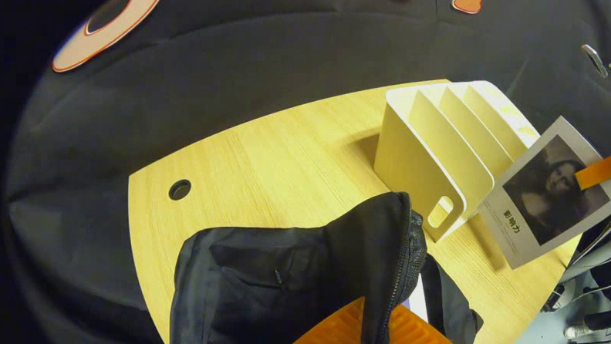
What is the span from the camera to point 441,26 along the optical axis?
527mm

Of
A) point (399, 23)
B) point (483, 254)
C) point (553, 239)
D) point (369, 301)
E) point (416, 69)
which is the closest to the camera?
point (369, 301)

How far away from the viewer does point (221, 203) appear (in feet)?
1.61

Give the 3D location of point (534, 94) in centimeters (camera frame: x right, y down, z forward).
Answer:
(88.2, -43.1, 64.5)

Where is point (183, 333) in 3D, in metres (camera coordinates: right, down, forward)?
(-0.196, 0.235, 0.246)

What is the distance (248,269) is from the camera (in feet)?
1.07

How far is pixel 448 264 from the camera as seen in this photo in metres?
0.34

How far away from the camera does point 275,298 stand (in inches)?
11.70

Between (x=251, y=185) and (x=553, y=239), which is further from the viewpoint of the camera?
(x=251, y=185)

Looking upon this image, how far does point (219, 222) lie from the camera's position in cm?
45.9

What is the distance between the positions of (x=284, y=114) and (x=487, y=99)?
525 mm

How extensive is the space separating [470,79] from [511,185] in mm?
711

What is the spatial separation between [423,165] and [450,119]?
17.6 cm

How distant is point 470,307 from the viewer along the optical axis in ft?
0.92

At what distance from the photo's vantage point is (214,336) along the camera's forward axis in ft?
0.82

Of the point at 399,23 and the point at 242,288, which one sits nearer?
the point at 242,288

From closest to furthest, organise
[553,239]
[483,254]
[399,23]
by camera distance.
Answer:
[553,239] → [483,254] → [399,23]

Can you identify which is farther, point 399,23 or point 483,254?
point 399,23

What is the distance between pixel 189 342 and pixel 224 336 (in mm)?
61

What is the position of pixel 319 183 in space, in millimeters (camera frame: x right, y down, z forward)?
(28, 27, 498)

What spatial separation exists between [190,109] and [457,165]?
1.891ft

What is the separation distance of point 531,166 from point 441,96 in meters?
0.25

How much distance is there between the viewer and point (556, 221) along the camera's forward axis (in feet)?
0.64
